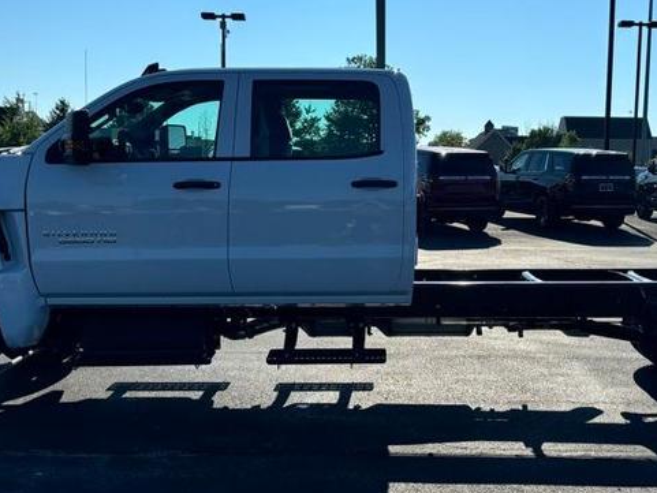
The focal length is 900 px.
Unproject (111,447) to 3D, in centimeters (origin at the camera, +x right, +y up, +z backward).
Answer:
(-136, -127, -577)

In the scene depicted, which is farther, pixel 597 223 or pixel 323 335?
pixel 597 223

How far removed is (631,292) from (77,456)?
379cm

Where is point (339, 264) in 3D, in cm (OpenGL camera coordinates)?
(7, -12, -584)

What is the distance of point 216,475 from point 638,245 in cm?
1427

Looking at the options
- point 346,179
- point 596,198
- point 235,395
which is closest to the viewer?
point 346,179

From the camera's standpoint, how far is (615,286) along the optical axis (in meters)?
6.10

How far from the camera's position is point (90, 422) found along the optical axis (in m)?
6.31

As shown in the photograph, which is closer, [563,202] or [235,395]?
[235,395]

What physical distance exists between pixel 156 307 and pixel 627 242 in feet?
46.6

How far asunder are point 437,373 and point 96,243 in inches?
124

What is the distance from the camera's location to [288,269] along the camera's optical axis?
5.85 meters

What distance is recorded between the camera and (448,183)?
1936 cm

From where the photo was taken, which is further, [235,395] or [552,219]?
[552,219]

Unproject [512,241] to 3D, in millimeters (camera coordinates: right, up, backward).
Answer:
(3857, 115, -18569)

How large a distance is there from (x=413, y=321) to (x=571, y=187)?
49.9ft

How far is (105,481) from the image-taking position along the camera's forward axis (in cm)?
516

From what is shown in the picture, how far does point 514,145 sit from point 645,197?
5344 cm

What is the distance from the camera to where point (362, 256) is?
5.81 meters

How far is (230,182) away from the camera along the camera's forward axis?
19.0ft

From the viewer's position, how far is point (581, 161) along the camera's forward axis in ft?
66.8

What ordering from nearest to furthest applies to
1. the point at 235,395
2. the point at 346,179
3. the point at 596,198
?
the point at 346,179 < the point at 235,395 < the point at 596,198

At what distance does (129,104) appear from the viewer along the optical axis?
6.00 m
